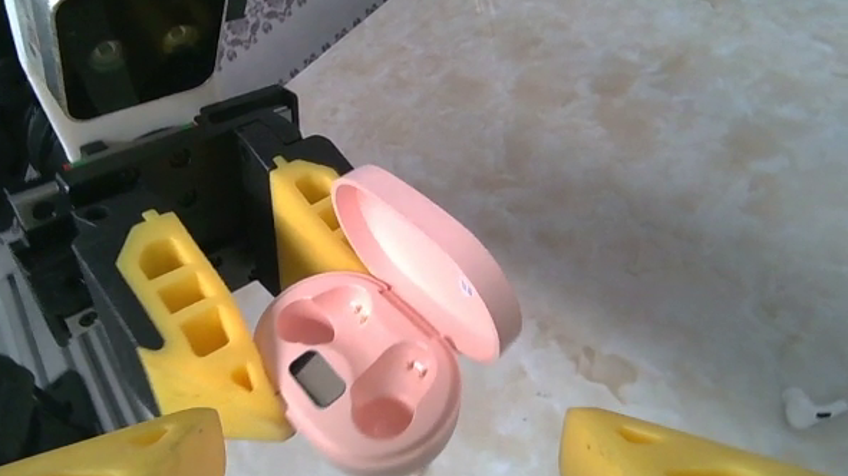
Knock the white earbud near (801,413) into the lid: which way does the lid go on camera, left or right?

left

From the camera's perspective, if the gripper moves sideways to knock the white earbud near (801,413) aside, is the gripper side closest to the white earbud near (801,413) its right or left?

right

